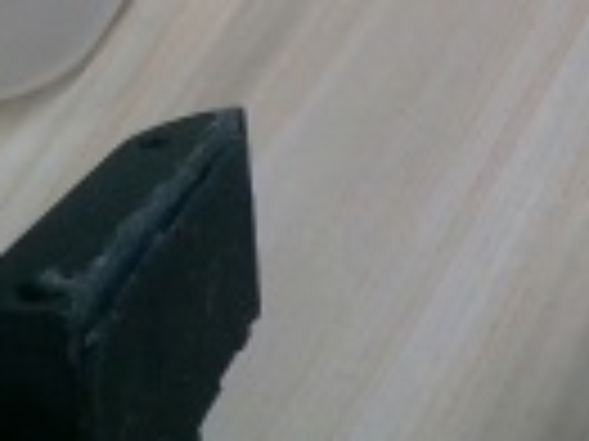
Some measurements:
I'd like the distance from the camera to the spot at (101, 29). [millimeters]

Approx. 185 millimetres.

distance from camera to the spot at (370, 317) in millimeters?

Approx. 165 millimetres.

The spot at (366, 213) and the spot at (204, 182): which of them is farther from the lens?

The spot at (366, 213).

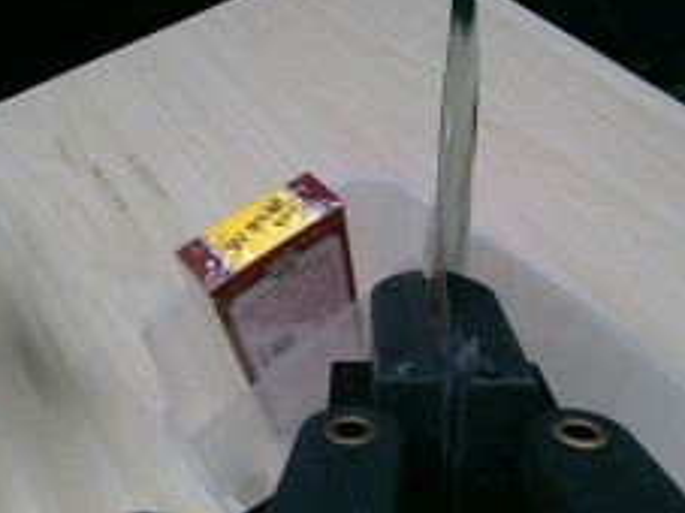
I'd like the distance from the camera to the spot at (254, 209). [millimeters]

Approx. 242 millimetres.

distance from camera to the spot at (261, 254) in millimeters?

Approx. 229 millimetres.

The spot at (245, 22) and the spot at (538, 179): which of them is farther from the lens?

The spot at (245, 22).

